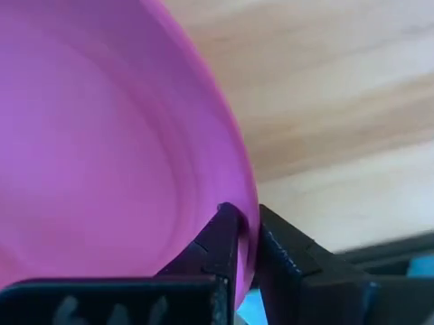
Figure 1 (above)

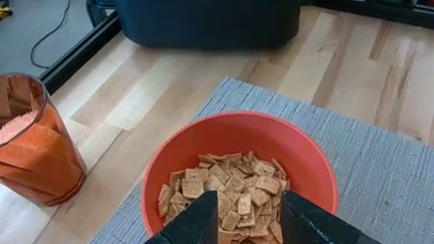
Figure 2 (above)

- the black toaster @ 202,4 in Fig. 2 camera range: 0.408m
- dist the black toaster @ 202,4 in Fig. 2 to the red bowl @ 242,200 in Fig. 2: 0.253m
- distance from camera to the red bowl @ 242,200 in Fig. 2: 0.268m
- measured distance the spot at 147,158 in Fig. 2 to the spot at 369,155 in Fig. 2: 0.240m
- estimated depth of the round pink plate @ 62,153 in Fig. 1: 0.124m
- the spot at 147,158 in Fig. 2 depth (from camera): 0.362m
